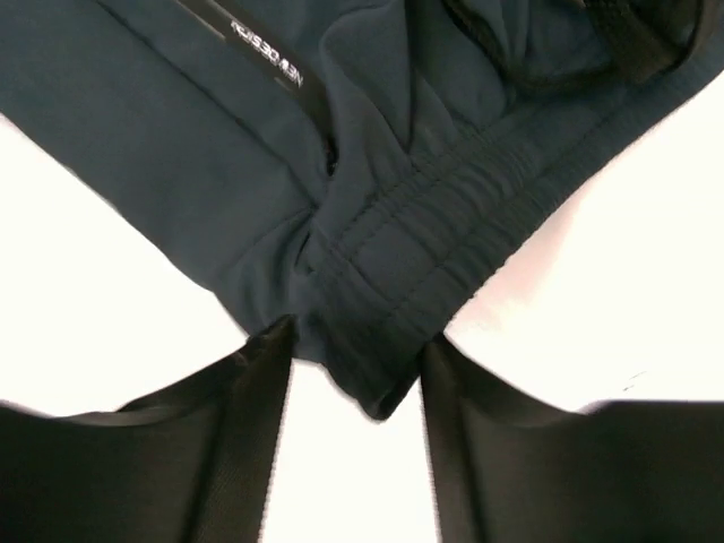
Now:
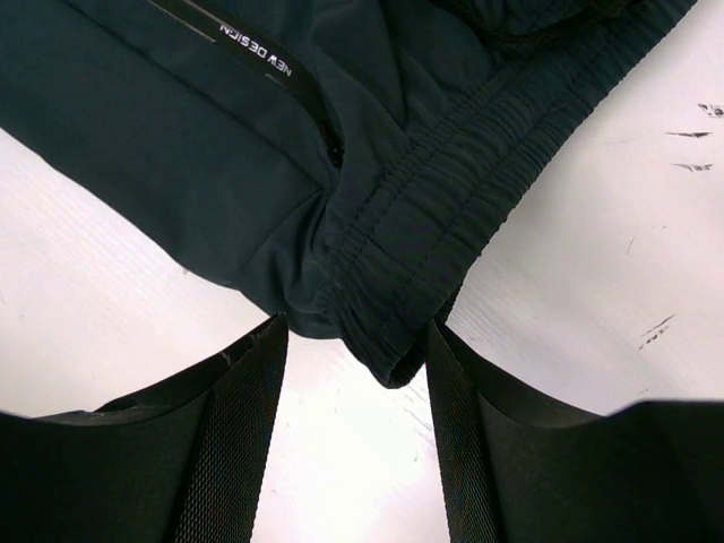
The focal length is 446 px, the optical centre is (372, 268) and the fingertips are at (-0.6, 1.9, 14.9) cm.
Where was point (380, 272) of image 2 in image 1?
[359, 301]
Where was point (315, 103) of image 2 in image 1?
[321, 114]
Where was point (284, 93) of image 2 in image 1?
[292, 100]
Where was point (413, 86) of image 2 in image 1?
[423, 110]
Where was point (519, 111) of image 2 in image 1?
[529, 154]
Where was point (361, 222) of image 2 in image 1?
[344, 243]
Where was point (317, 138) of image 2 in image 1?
[319, 151]
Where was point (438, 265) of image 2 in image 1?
[424, 301]
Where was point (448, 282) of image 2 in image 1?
[433, 322]
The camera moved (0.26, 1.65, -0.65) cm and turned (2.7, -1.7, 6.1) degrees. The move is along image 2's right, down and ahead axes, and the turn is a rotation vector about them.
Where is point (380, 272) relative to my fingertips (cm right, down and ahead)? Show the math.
In image 1: (359, 301)
Lens distortion: small
Without the rotation = (359, 301) rotated by (-2.7, 1.7, -6.1) degrees = (377, 323)
Parallax in y = 323 − 272 = 51 px
Pixels from centre = 323 − 268 = 55 px
Depth = (focal length × move down − pixels from centre × move ahead) / parallax = (446 × 1.65 − 55 × (-0.65)) / 51 = (735.9 − (-35.75)) / 51 = 771.65 / 51 = 15.1 cm
Right of the camera = (x − centre x) × depth / focal length = (380 − 372) × 15.1 / 446 = 0.3 cm
Down from the camera = (y − centre y) × depth / focal length = (272 − 268) × 15.1 / 446 = 0.1 cm
From the fingertips = (right, down, depth) − fingertips = (0.3, 0.1, 15.1) − (-0.6, 1.9, 14.9) = (0.9, -1.8, 0.2) cm
Between the fingers? maybe
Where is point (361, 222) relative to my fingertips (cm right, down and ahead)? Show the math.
In image 1: (344, 243)
Lens distortion: small
Without the rotation = (344, 243) rotated by (-2.7, 1.7, -6.1) degrees = (356, 266)
Parallax in y = 266 − 222 = 44 px
Pixels from centre = 266 − 268 = -2 px
Depth = (focal length × move down − pixels from centre × move ahead) / parallax = (446 × 1.65 − (-2) × (-0.65)) / 44 = (735.9 − 1.3) / 44 = 734.6 / 44 = 16.7 cm
Right of the camera = (x − centre x) × depth / focal length = (361 − 372) × 16.7 / 446 = -0.4 cm
Down from the camera = (y − centre y) × depth / focal length = (222 − 268) × 16.7 / 446 = -1.7 cm
From the fingertips = (right, down, depth) − fingertips = (-0.4, -1.7, 16.7) − (-0.6, 1.9, 14.9) = (0.2, -3.6, 1.8) cm
Between the fingers? no
